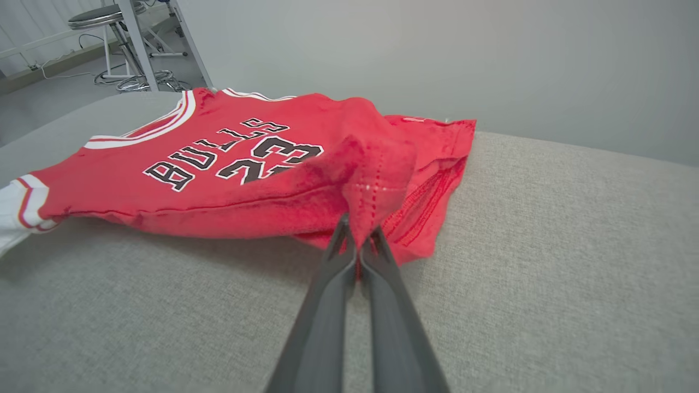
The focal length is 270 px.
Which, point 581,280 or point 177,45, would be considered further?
point 177,45

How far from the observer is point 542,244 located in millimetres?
193

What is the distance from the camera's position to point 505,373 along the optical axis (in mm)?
139

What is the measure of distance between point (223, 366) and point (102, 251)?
15.9cm

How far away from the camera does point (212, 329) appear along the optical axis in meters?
0.166

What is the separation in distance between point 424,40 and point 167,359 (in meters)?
0.530

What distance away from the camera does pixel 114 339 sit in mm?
168

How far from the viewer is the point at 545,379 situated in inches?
5.33

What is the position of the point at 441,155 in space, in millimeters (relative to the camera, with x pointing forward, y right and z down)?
(250, 87, -37)

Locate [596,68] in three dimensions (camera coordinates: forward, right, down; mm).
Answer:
(370, 356, -183)

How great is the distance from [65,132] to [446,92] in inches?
25.63

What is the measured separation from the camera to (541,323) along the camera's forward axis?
6.07 inches

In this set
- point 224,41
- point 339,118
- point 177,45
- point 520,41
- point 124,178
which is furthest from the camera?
point 177,45

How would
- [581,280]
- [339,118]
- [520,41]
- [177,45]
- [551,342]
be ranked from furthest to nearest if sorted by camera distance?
1. [177,45]
2. [520,41]
3. [339,118]
4. [581,280]
5. [551,342]

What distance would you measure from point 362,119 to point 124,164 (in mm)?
266

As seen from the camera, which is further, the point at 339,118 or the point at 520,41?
the point at 520,41

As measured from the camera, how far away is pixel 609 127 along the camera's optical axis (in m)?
0.407

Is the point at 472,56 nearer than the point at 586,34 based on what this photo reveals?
No

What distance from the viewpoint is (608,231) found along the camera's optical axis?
19.8 cm

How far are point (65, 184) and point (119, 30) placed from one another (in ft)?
5.062

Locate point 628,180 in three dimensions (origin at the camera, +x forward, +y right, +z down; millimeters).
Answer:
(242, 264, -14)

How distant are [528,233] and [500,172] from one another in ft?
0.246

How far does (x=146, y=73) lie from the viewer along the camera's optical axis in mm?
1163
